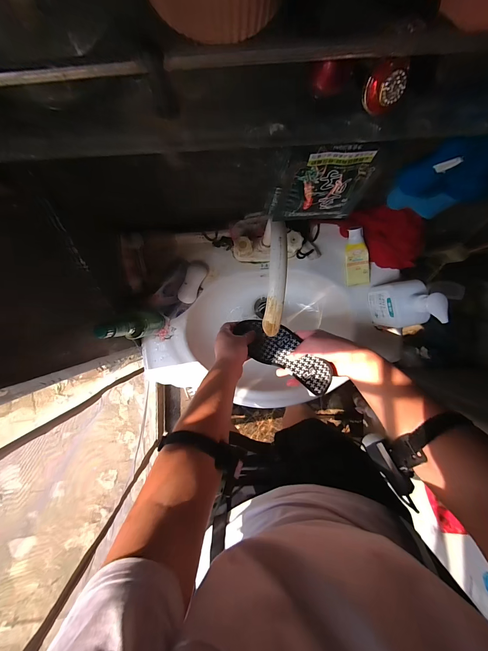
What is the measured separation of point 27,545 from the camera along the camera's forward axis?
58.15 inches

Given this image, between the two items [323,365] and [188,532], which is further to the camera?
[323,365]

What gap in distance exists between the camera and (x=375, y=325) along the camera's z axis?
1.920ft

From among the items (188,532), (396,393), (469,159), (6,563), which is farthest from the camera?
(6,563)

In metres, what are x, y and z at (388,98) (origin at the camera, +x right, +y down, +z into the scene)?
(0.060, -0.094, 0.111)

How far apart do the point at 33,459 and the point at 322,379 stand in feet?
5.577

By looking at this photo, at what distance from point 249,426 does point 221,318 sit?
2.693 feet

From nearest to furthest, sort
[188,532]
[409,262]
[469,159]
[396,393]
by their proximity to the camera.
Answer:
[469,159] < [188,532] < [396,393] < [409,262]

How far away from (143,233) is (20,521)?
1.841m

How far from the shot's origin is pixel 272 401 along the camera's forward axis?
594mm

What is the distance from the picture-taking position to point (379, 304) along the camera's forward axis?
0.529 metres

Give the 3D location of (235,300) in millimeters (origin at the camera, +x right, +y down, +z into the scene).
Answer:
(-21, -63, 681)

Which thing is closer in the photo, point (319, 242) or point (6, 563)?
point (319, 242)

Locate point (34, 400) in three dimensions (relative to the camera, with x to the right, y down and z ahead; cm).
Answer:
(-110.5, 39.8, 141.5)

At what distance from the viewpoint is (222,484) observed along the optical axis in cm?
39.5

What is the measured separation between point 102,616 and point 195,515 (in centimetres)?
11.0

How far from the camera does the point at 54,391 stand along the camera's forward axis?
1408 millimetres

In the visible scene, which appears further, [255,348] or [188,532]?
[255,348]

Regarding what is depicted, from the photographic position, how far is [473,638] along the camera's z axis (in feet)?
0.622

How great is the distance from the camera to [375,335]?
597 mm

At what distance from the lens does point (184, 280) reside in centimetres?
57.2

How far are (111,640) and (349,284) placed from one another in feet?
1.974

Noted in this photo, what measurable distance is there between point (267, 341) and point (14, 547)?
6.433ft
